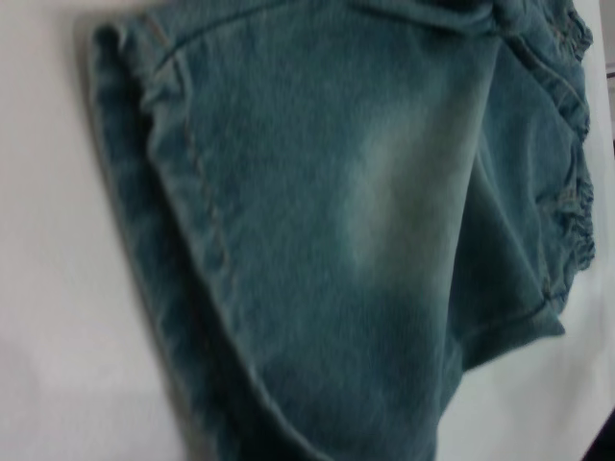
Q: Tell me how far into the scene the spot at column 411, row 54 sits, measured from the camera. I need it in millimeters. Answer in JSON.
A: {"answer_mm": 275}
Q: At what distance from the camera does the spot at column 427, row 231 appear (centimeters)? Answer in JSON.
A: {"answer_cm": 25.2}
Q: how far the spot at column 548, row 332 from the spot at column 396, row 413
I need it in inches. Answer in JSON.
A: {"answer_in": 5.0}
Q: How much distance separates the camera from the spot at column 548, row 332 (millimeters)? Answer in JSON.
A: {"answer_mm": 307}
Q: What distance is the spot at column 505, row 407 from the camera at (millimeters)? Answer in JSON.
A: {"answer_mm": 364}
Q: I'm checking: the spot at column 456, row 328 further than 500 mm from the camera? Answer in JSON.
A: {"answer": false}
